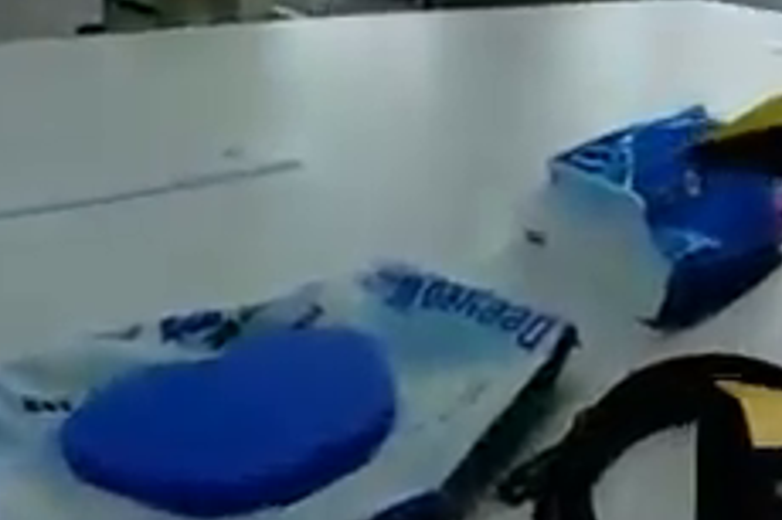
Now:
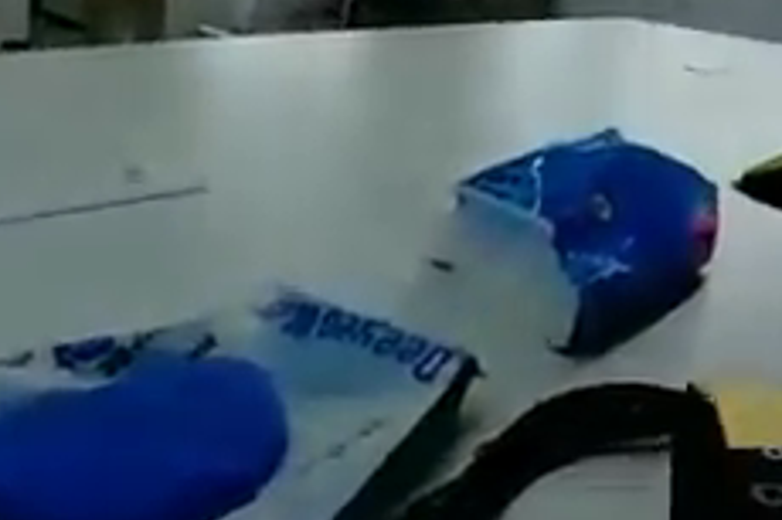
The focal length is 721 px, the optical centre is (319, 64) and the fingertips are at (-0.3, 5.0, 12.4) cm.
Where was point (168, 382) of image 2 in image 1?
[276, 351]
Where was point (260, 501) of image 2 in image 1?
[373, 464]
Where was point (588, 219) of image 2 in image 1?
[679, 195]
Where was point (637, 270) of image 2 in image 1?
[725, 245]
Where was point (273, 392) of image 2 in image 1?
[382, 360]
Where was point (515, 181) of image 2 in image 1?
[605, 157]
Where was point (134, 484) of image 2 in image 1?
[248, 450]
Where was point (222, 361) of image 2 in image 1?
[330, 331]
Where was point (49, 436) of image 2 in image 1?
[161, 406]
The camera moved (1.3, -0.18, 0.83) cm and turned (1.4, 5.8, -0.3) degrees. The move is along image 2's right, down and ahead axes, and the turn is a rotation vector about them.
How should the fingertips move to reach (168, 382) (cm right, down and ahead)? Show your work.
Match in image 1: (276, 351)
Lens distortion: too large to triangulate
Depth ≈ 22.6 cm
Right of the camera ≈ -5.2 cm
Down from the camera ≈ 10.9 cm
From the fingertips = (right, down, depth) - fingertips = (-5.2, 10.9, 22.6) - (-0.3, 5.0, 12.4) = (-4.9, 5.9, 10.2) cm
Between the fingers? no
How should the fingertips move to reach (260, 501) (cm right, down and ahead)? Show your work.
Match in image 1: (373, 464)
Lens distortion: too large to triangulate
Depth ≈ 17.0 cm
Right of the camera ≈ -1.6 cm
Down from the camera ≈ 11.9 cm
From the fingertips = (right, down, depth) - fingertips = (-1.6, 11.9, 17.0) - (-0.3, 5.0, 12.4) = (-1.3, 6.9, 4.6) cm
Between the fingers? no
